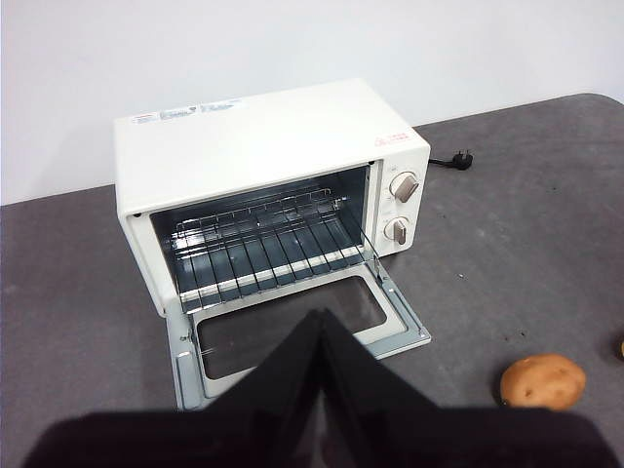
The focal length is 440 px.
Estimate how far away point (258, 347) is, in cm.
56.4
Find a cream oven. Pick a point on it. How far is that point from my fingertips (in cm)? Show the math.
Where the fingertips would meet: pixel (323, 341), depth ≈ 12.3 cm
Cream oven: pixel (263, 186), depth ≈ 48.5 cm
Ahead = object depth - fingertip depth = 48.5 - 12.3 = 36.2 cm
Right of the fingertips ≈ -6.2 cm
Down from the fingertips ≈ -8.3 cm
Straight-line distance = sqrt(ahead^2 + right^2 + down^2) = sqrt(36.2^2 + (-6.2)^2 + (-8.3)^2) = 37.7 cm
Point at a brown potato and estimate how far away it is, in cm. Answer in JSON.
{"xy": [543, 381], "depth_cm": 46.5}
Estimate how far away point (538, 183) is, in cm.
80.5
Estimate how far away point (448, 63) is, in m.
0.889
